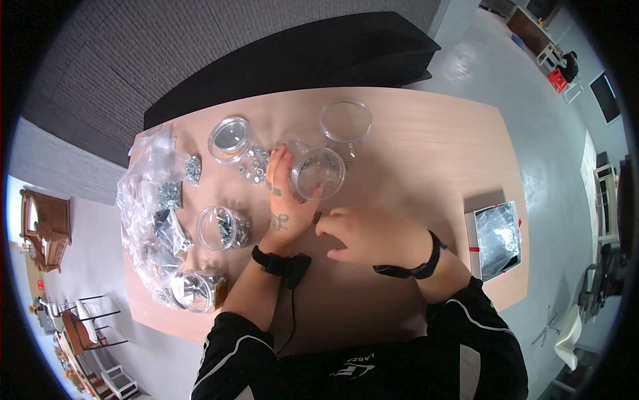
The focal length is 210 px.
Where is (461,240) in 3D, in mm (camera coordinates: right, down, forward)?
(336, 79, 401)

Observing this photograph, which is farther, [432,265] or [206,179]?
[206,179]

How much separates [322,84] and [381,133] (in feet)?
2.339

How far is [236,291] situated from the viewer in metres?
0.332

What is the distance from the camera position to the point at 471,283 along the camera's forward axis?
10.98 inches

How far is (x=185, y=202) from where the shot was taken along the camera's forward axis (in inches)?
17.30

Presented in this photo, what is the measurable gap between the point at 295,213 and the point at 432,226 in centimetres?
30.7

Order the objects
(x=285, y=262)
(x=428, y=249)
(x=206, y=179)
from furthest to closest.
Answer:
1. (x=206, y=179)
2. (x=285, y=262)
3. (x=428, y=249)

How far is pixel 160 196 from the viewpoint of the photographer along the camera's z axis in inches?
16.45

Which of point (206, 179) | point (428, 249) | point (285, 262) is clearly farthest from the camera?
point (206, 179)

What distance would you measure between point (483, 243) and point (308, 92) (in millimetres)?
581

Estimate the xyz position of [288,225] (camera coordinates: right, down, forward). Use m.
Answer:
(-0.055, 0.032, 0.350)

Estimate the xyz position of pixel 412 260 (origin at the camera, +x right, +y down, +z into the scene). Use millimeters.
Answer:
(116, 68, 235)

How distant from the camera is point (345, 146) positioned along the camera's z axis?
44.0 centimetres

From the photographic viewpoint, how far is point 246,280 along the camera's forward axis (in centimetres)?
33.8

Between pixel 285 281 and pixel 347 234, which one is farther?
pixel 285 281

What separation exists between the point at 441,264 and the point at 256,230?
1.217 feet

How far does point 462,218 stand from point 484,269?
0.148m

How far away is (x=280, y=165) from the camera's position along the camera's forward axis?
0.989 ft

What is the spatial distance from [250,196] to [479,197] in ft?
1.845

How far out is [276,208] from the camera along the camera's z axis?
13.41 inches

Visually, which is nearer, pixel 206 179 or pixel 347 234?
pixel 347 234

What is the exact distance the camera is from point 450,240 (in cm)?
40.5
